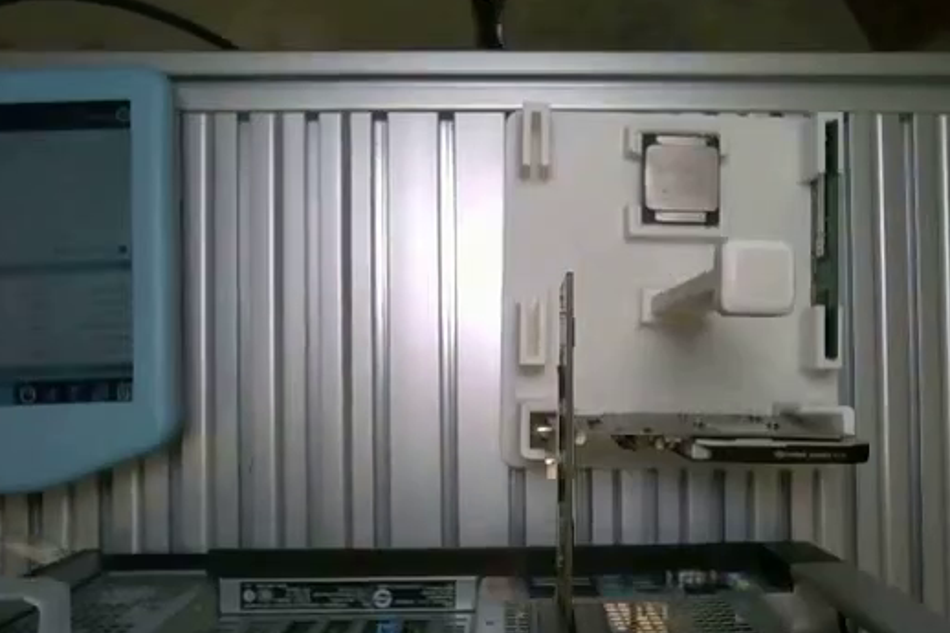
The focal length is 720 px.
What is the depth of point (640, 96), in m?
0.432
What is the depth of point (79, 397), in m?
0.382
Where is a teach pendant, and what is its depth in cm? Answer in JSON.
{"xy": [37, 274], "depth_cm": 38.5}
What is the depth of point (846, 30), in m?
1.320
